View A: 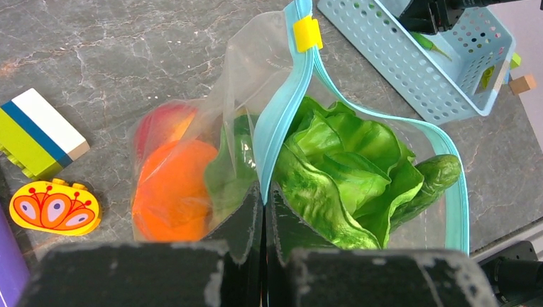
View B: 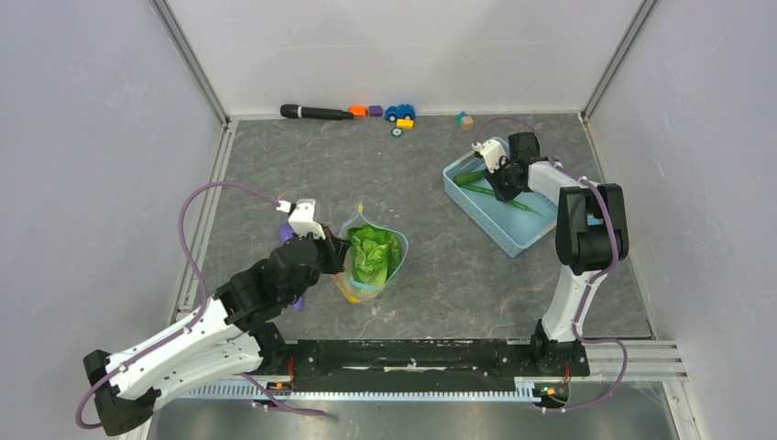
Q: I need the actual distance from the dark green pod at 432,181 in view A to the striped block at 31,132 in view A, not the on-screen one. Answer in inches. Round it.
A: 12 in
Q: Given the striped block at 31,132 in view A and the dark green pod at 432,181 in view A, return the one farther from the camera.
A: the striped block
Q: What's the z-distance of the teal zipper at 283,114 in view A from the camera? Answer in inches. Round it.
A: 5 in
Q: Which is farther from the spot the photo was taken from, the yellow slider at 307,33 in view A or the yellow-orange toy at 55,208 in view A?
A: the yellow-orange toy
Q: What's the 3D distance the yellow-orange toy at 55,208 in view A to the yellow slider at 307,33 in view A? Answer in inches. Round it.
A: 10 in
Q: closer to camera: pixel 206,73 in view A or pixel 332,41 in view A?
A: pixel 206,73 in view A
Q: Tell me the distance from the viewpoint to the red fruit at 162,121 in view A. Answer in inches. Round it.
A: 13 in
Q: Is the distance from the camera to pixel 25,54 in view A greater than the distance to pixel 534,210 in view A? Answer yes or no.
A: no
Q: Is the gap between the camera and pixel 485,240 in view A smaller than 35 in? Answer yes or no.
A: yes
